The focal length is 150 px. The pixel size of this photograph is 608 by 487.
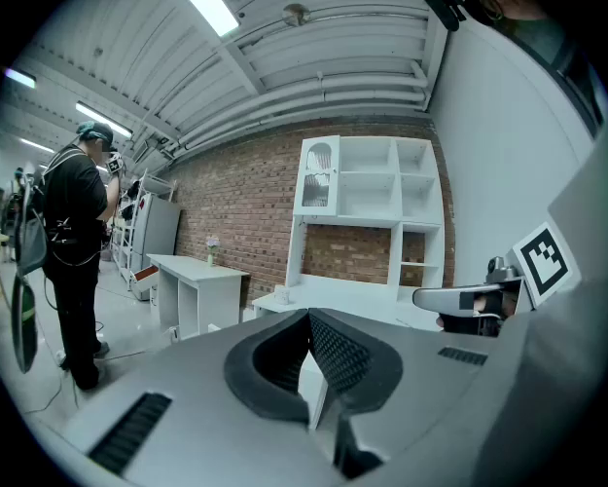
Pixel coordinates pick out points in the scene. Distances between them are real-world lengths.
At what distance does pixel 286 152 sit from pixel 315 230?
0.95 m

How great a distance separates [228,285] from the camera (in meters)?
1.15

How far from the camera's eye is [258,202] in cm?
147.7

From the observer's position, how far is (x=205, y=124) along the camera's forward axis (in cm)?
137.6

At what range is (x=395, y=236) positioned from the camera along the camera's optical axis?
0.90 m

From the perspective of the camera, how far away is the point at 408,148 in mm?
886

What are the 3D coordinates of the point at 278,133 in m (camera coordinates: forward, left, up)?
(1.521, 0.306, 1.327)

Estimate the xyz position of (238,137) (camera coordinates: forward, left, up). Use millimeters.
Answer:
(1729, 933, 1510)

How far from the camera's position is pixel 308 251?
4.141 ft

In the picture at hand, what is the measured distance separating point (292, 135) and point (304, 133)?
0.14m

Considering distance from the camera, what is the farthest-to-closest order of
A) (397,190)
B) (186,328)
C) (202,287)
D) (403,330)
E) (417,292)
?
(186,328) > (202,287) > (397,190) > (417,292) > (403,330)

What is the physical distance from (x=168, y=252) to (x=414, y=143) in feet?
10.14

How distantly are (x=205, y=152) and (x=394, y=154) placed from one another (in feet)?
8.76

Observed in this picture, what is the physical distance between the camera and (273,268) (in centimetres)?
134.9

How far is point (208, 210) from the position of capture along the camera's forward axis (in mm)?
1708

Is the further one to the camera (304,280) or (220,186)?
(220,186)

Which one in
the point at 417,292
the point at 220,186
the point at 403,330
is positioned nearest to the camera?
the point at 403,330

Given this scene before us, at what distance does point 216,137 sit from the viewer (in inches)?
64.39

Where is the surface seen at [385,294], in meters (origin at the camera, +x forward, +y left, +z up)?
(0.957, -0.589, -0.371)

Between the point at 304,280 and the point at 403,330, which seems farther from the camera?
the point at 304,280

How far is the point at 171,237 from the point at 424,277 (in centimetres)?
298.7

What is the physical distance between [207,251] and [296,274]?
1248 millimetres

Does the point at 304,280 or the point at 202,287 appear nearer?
the point at 202,287
